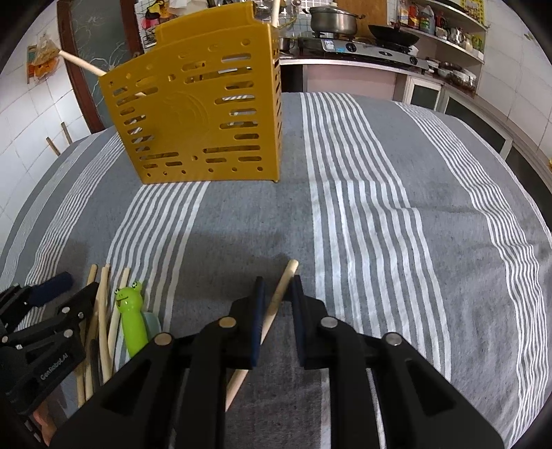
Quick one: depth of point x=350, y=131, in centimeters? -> 22.7 cm
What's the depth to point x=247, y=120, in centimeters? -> 14.1 cm
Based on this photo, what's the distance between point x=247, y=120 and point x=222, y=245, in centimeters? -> 9.2 cm
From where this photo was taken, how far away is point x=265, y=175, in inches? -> 7.0 in
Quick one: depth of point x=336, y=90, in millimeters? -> 826 mm
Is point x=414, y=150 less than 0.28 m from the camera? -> Yes
